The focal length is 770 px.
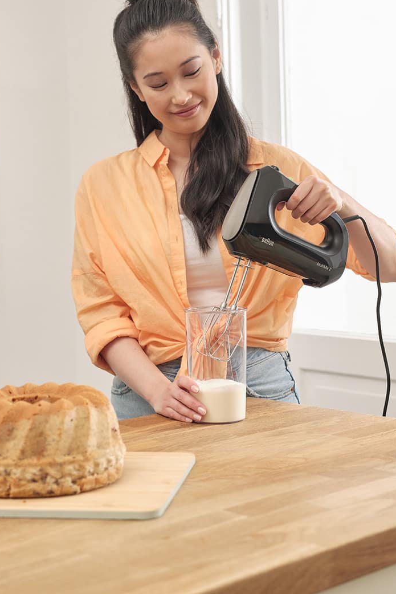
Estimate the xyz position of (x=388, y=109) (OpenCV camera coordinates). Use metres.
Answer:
(0.53, -0.52, 2.13)

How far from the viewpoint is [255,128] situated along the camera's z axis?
240 centimetres

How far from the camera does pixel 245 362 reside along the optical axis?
1.28 m

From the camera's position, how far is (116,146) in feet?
9.40

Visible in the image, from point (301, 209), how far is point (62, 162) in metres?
1.93

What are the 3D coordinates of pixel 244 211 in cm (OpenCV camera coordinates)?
(7, -13, 117)

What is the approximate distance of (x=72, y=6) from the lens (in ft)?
9.73

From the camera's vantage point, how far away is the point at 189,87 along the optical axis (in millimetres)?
1473

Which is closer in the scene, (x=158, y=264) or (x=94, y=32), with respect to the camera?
(x=158, y=264)

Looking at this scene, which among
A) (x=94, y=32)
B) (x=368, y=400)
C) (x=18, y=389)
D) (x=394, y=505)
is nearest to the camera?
(x=394, y=505)

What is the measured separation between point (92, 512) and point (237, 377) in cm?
50

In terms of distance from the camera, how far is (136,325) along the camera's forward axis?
153 cm

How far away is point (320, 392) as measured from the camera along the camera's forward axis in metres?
2.31

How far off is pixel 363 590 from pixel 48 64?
261 centimetres

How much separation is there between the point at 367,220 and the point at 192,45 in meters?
0.47

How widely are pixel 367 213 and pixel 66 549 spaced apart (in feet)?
3.22

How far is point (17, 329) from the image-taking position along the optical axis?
289 cm

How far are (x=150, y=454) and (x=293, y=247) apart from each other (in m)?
0.41

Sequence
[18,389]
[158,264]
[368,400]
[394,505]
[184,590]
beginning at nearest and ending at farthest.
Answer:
[184,590] < [394,505] < [18,389] < [158,264] < [368,400]

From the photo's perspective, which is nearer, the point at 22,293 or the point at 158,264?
the point at 158,264

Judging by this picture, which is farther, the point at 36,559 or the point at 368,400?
the point at 368,400

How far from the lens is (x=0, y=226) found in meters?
2.83

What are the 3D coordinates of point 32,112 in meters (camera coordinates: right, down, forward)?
(-0.62, -0.69, 2.91)
